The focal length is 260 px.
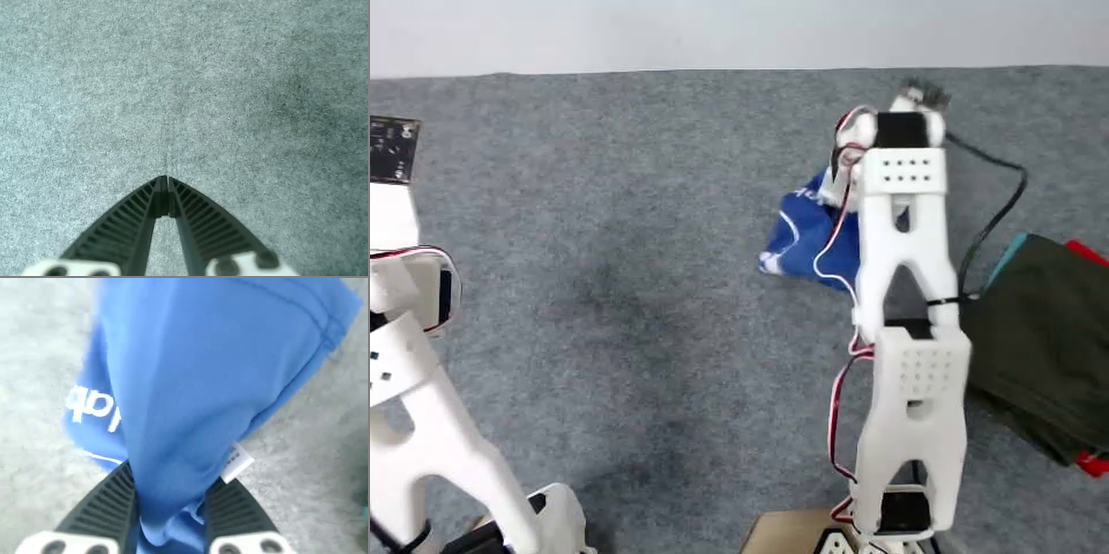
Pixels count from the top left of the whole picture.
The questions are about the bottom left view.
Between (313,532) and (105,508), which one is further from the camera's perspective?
(313,532)

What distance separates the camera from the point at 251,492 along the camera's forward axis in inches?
8.01

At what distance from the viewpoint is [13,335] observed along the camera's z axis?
18.9cm

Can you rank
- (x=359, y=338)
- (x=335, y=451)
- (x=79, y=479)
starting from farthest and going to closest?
1. (x=79, y=479)
2. (x=335, y=451)
3. (x=359, y=338)

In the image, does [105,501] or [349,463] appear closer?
[105,501]

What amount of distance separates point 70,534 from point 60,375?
0.483 ft

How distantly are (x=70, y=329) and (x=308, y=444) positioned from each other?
7.42 inches

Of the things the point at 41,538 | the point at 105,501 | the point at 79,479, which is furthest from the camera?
the point at 79,479

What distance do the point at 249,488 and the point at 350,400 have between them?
0.095 metres

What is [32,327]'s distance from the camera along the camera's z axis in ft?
0.609

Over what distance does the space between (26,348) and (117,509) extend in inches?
6.33

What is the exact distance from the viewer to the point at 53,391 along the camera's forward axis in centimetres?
19.9

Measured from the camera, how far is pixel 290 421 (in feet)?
0.600

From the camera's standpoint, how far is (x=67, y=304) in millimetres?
178

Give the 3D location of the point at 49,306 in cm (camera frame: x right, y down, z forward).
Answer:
(-9.7, -7.6, 18.0)

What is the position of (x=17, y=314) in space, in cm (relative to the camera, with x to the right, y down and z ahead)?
(-12.2, -7.3, 18.4)

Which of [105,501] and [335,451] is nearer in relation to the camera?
[105,501]

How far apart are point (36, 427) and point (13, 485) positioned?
0.212 ft

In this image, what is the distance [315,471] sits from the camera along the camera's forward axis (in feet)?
0.631

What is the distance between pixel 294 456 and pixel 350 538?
0.083 meters

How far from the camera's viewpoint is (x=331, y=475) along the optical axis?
19.2 cm

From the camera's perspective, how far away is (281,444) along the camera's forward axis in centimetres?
18.9

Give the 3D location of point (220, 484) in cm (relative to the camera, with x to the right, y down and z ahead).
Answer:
(1.2, 2.8, 10.7)
